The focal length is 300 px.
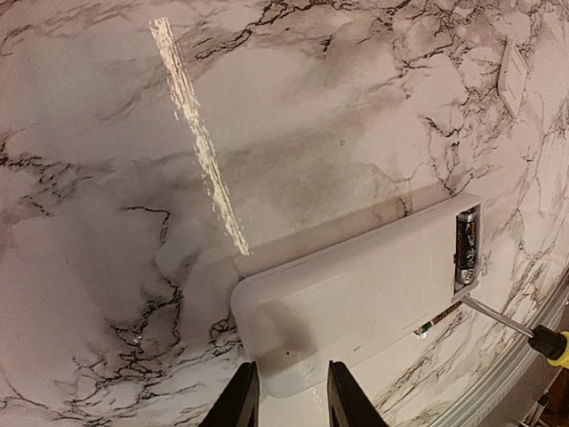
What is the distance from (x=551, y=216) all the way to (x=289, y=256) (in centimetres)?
27.8

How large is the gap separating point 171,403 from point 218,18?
0.15 metres

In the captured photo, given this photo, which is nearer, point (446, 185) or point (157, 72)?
point (157, 72)

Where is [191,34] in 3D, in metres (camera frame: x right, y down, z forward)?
(-0.032, -0.060, 0.081)

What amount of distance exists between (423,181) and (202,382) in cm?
13.3

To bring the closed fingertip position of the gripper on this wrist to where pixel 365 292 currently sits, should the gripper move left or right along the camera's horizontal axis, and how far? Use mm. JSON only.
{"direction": "right", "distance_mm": 27}

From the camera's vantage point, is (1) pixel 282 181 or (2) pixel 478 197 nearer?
(1) pixel 282 181

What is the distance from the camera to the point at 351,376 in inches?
3.13

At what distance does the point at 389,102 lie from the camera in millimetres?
114

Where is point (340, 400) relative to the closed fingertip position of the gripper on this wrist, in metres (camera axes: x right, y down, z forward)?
(0.012, -0.006, -0.025)

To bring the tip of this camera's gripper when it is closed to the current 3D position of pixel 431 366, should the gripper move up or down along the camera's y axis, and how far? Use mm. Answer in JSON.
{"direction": "down", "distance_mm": 47}

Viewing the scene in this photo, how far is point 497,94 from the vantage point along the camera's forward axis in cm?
14.4

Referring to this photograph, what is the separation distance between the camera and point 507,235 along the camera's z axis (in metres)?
0.18

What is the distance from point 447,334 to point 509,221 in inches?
3.63

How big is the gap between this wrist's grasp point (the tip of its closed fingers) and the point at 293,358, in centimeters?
0.8

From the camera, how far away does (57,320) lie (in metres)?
0.08

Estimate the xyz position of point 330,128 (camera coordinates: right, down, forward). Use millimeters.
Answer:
(15, -34, 107)

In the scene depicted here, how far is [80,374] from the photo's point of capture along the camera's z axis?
0.288 feet

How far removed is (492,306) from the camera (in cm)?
19.2

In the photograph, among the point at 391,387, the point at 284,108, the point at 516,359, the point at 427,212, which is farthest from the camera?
the point at 516,359

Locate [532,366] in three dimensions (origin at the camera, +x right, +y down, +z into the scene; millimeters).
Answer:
(366, 221, 314)

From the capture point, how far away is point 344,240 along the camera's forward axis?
4.71 inches

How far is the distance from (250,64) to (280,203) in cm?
4.9

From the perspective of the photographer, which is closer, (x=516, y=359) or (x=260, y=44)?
(x=260, y=44)

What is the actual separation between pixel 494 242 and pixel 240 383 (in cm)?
18.3

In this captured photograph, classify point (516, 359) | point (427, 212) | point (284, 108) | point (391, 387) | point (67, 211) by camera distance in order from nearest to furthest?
point (67, 211)
point (284, 108)
point (427, 212)
point (391, 387)
point (516, 359)

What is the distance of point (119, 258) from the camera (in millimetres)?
88
